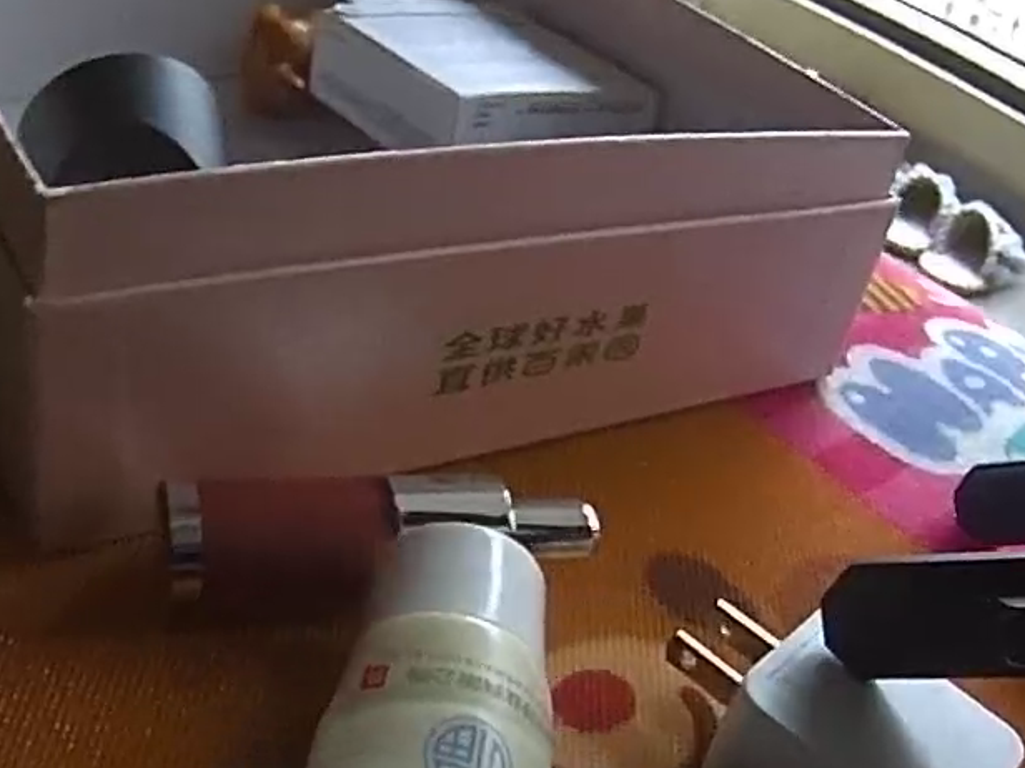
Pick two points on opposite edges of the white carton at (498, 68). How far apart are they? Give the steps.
Real size ~ 8.3 cm
Edge pixels: (308, 68), (614, 68)
Size in the image = 614 - 308 = 306 px
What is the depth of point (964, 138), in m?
1.89
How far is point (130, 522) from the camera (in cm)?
21.1
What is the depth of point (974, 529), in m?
0.25
